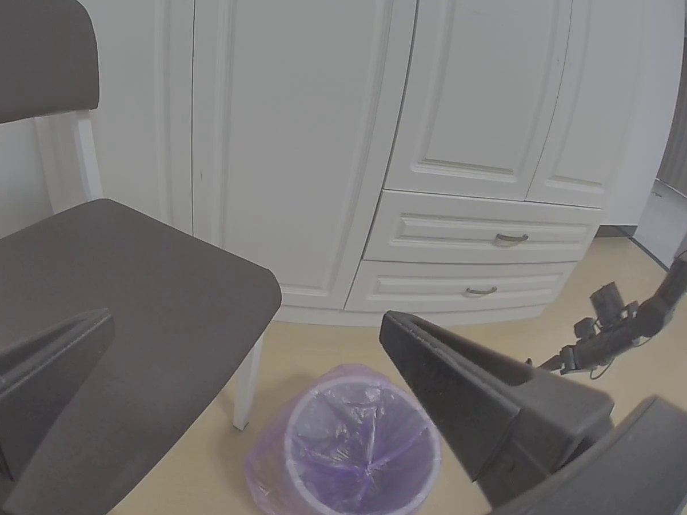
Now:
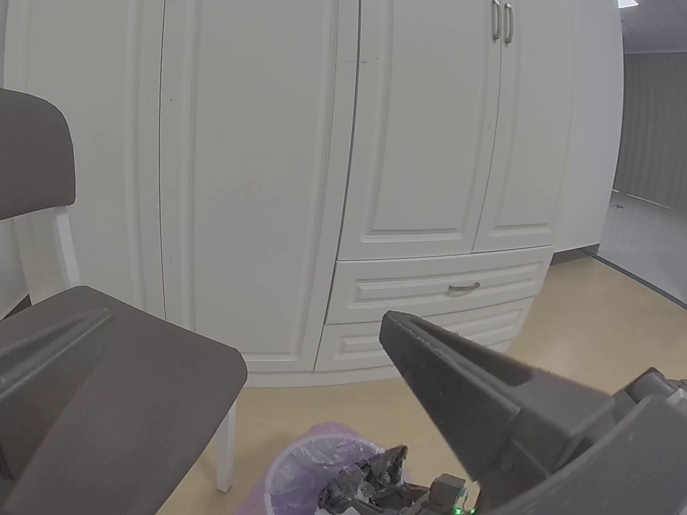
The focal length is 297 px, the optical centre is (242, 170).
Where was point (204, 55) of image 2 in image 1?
out of view
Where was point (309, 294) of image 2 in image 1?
[349, 224]
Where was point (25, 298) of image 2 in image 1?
[53, 222]
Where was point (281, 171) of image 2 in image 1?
[329, 81]
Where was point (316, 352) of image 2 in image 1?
[349, 289]
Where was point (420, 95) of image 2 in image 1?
[488, 11]
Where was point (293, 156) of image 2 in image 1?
[344, 65]
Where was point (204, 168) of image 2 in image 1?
[243, 73]
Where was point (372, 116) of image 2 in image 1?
[434, 28]
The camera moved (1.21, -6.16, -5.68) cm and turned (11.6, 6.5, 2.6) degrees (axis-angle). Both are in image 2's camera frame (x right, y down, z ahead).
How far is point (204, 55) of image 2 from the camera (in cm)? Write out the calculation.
In image 1: out of view, so can't triangulate
Estimated depth ≈ 56.2 cm
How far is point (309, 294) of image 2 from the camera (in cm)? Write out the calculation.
In image 1: (349, 224)
Lens distortion: too large to triangulate
Estimated depth ≈ 67.0 cm
